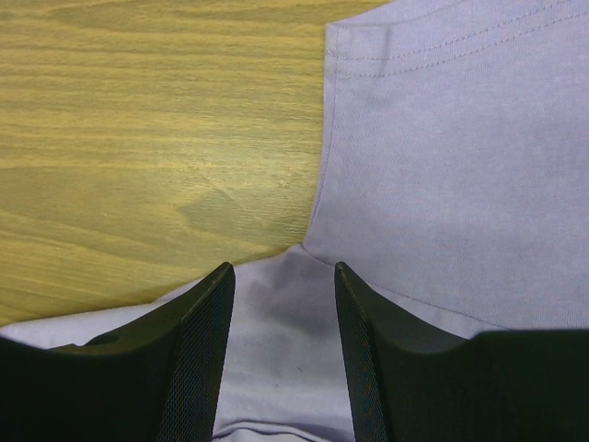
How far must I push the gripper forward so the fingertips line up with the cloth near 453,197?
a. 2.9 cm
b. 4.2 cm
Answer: a. 2.9 cm
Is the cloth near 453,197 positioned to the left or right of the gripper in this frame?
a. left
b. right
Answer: b. right
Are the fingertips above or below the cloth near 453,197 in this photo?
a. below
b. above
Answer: a. below
